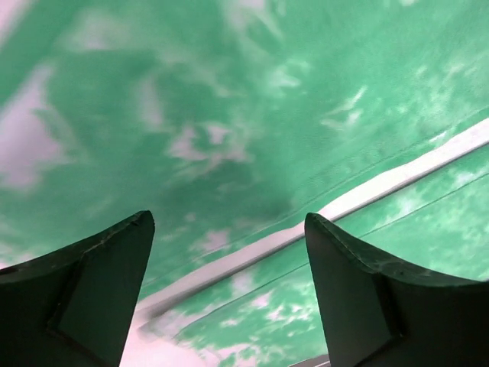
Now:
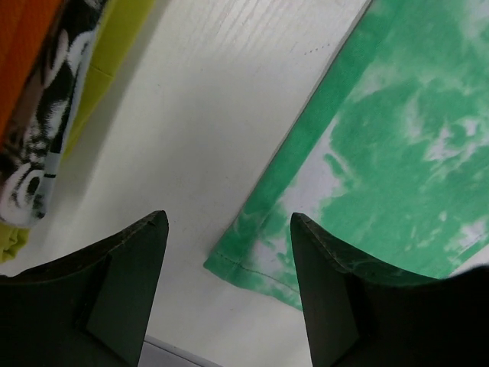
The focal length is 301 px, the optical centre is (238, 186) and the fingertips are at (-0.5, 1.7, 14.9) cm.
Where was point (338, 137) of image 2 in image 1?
[54, 92]
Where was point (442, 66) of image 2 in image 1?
[194, 50]
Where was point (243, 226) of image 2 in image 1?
out of view
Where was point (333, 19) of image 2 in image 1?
out of view
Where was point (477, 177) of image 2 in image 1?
[222, 190]
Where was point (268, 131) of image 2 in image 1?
out of view
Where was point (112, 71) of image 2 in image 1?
out of view
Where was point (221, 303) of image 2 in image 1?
out of view
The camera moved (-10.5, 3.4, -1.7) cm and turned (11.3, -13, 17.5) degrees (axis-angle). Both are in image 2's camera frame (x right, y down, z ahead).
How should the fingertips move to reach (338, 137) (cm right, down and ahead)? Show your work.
Same point in image 1: (54, 92)
Lens distortion: small
Corrected for the turn = (54, 92) rotated by (-11.3, 13, -17.5) degrees = (132, 202)
Shift in x = 132 - 338 = -206 px
Pixels from centre = 132 - 238 = -106 px
Depth = (focal length * move right - pixels from centre * move ahead) / shift = (301 * (-10.5) - (-106) * (-1.7)) / (-206) = (-3160.5 - 180.2) / (-206) = -3340.7 / (-206) = 16.2 cm
Right of the camera = (x - centre x) * depth / focal length = (338 - 238) * 16.2 / 301 = 5.4 cm
Down from the camera = (y - centre y) * depth / focal length = (137 - 186) * 16.2 / 301 = -2.6 cm
From the fingertips = (right, down, depth) - fingertips = (5.4, -2.6, 16.2) - (-0.5, 1.7, 14.9) = (5.9, -4.3, 1.3) cm
If I closed now, would that point be between the fingertips? no
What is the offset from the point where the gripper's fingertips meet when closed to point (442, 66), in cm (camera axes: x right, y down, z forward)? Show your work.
Same point in image 1: (194, 50)
Lens distortion: small
Corrected for the turn = (194, 50) rotated by (-11.3, 13, -17.5) degrees = (235, 125)
Shift in x = 235 - 442 = -207 px
Pixels from centre = 235 - 238 = -3 px
Depth = (focal length * move right - pixels from centre * move ahead) / shift = (301 * (-10.5) - (-3) * (-1.7)) / (-207) = (-3160.5 - 5.1) / (-207) = -3165.6 / (-207) = 15.3 cm
Right of the camera ≈ 10.5 cm
Down from the camera ≈ -6.2 cm
From the fingertips = (right, down, depth) - fingertips = (10.5, -6.2, 15.3) - (-0.5, 1.7, 14.9) = (11.0, -7.9, 0.4) cm
If I closed now, would that point be between the fingertips? no
